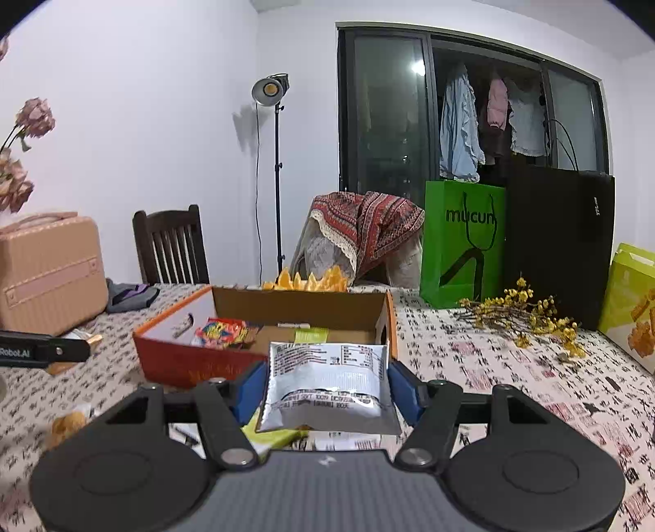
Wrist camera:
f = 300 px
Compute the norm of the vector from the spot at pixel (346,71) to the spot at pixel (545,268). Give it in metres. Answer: Approx. 1.975 m
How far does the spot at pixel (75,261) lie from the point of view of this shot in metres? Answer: Approx. 0.478 m
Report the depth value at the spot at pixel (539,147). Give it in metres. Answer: Approx. 2.227 m
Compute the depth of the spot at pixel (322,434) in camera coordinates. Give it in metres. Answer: Approx. 0.280 m
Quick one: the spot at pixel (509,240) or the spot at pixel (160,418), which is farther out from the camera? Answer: The spot at pixel (509,240)
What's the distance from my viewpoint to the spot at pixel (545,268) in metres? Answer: Approx. 0.505 m
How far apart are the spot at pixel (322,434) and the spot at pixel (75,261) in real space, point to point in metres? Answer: Approx. 0.607 m
